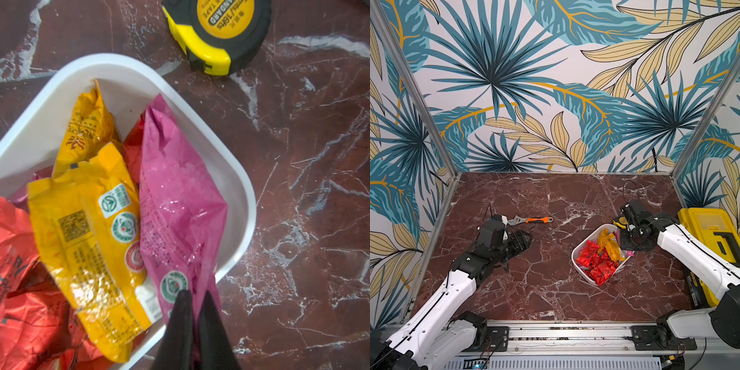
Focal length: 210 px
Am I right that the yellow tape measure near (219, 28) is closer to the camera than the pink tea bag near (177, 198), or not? no
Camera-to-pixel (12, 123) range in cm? 20.0 cm
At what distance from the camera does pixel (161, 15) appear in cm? 18.2 cm
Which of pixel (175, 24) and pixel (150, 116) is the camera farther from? pixel (175, 24)
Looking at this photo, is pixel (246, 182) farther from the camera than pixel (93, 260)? yes
